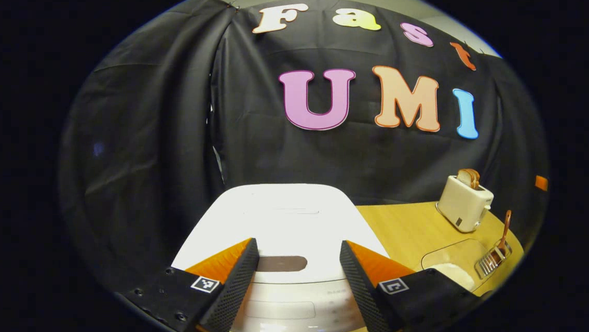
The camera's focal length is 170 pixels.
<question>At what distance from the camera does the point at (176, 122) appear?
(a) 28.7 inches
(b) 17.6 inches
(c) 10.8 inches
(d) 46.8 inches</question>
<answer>b</answer>
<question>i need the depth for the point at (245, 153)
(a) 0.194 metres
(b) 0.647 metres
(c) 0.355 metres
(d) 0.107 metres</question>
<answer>b</answer>
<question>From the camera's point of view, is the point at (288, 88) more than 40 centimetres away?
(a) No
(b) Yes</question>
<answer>b</answer>
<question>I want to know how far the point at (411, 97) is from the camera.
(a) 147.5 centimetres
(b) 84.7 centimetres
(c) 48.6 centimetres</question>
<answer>c</answer>
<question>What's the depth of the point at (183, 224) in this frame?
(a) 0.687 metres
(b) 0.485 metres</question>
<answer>b</answer>
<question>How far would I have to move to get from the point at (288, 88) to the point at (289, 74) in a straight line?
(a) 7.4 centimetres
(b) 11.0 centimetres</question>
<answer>a</answer>
